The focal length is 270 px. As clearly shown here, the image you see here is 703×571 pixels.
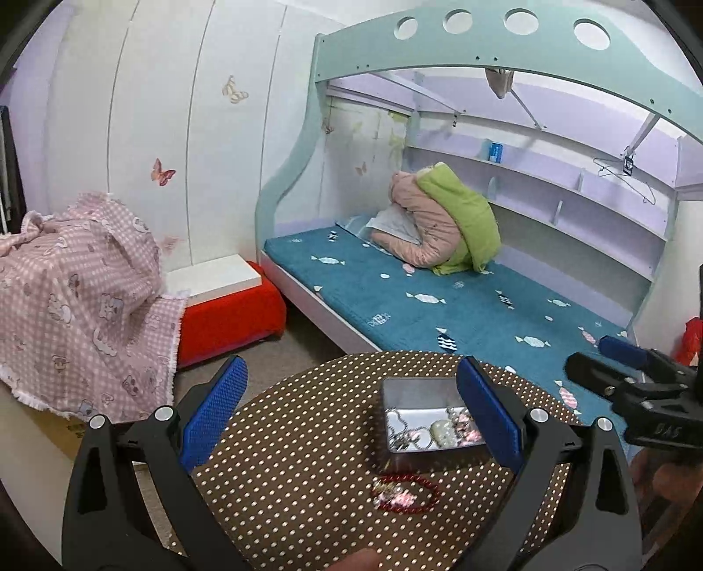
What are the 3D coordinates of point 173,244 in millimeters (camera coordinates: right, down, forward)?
(-882, -189, 1116)

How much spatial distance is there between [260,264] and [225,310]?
1.459ft

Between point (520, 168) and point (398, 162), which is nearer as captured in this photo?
point (520, 168)

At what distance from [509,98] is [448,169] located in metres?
0.719

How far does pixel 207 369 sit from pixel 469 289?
1333 millimetres

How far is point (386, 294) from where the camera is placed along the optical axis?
1.121 metres

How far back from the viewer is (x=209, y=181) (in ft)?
3.635

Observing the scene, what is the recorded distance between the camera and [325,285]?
3.711 ft

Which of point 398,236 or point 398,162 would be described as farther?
point 398,162

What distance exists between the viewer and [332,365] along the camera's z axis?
0.382 meters

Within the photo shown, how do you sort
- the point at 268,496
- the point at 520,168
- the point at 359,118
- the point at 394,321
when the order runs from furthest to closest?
the point at 359,118
the point at 520,168
the point at 394,321
the point at 268,496

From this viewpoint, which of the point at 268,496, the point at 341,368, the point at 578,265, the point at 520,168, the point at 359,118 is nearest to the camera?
the point at 268,496

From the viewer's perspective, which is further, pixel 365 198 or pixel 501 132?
pixel 365 198

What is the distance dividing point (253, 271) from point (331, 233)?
581 millimetres

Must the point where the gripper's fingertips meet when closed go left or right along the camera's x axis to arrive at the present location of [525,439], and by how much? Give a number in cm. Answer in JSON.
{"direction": "right", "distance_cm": 5.1}

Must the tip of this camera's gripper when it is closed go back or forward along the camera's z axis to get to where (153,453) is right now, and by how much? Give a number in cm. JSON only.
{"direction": "back", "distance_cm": 8.6}

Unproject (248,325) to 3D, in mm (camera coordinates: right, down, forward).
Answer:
(-491, 203, 1199)

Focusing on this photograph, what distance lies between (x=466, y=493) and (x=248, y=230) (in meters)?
1.452

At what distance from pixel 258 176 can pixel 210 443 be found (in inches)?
55.94

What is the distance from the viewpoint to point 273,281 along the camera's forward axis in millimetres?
1395

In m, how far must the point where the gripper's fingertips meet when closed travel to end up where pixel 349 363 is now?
0.272

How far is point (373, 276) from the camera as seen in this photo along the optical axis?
1.247m

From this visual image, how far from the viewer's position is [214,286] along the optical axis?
1.081 m

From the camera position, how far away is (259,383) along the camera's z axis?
1124 mm

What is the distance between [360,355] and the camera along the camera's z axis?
40.3 cm

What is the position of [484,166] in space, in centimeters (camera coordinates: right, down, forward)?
(84.4, -74.3, 145.9)

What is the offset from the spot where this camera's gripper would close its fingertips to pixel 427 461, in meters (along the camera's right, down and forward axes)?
(0.076, 0.144, 0.088)
